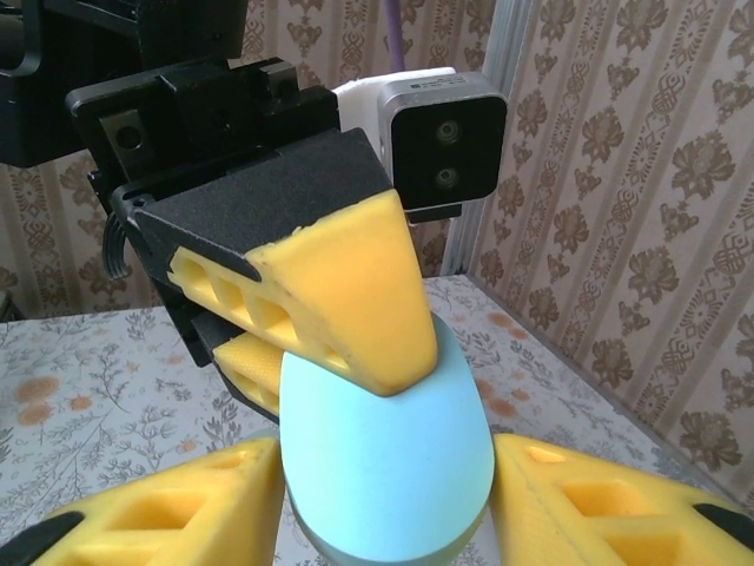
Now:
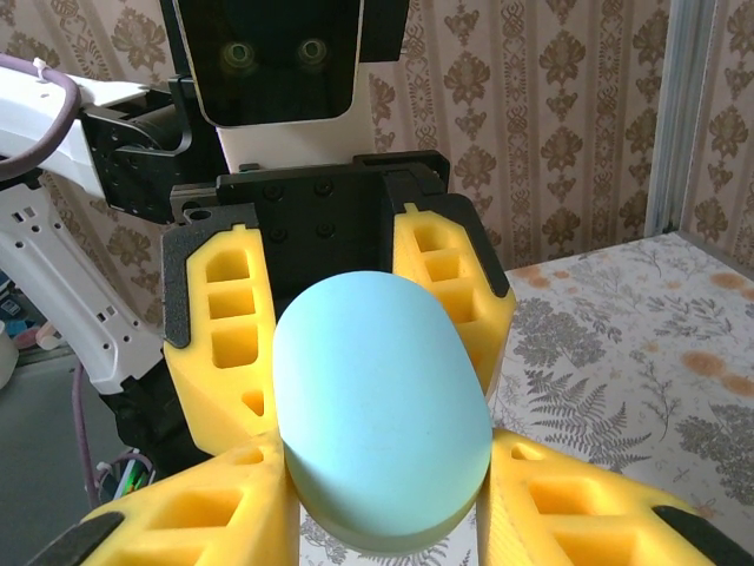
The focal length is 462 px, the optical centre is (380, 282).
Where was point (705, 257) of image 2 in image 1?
[485, 298]
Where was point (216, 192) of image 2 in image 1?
moved
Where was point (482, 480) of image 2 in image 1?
on the gripper
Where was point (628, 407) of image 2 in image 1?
hidden
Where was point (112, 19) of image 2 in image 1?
out of view
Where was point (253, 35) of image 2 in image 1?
moved
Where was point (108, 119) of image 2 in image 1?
out of view
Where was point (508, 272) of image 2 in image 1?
hidden
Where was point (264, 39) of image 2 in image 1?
moved
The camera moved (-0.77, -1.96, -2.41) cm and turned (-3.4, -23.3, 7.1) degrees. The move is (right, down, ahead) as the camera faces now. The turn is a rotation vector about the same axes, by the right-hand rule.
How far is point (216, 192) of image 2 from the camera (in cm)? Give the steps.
Match in image 1: it moved, so can't triangulate
Depth ≈ 14.4 cm
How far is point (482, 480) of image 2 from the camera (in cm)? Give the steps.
Match in image 1: it moves with the camera, so can't triangulate
Depth ≈ 8.0 cm
